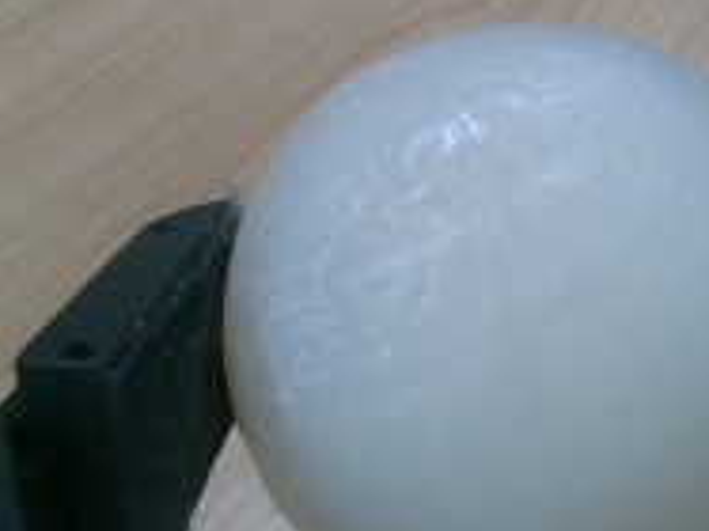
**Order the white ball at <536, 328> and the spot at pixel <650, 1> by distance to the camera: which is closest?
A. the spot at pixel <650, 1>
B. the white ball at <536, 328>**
B.

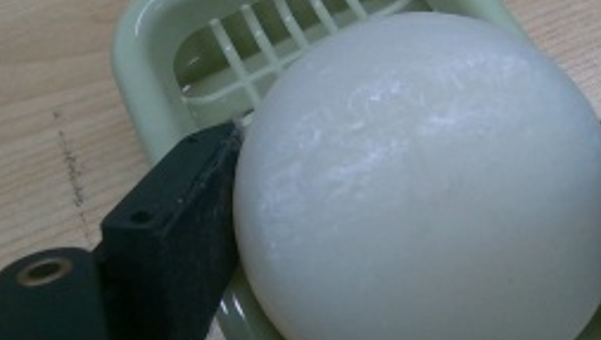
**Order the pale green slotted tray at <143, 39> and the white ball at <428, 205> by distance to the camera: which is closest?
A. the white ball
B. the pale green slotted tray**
A.

